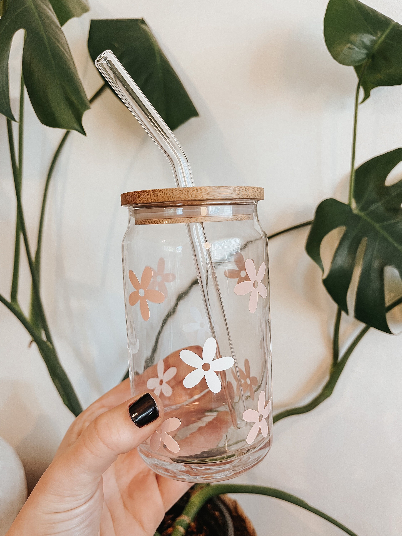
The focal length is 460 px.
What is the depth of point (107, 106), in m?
0.317
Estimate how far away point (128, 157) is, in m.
0.321
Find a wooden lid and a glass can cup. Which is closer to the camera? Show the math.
Wooden lid: pixel (192, 194), depth ≈ 19.1 cm
Glass can cup: pixel (200, 328), depth ≈ 22.1 cm
Compare the depths: 19.1 < 22.1
Answer: wooden lid
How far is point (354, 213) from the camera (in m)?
0.280
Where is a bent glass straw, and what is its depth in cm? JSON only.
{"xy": [183, 181], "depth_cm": 23.0}
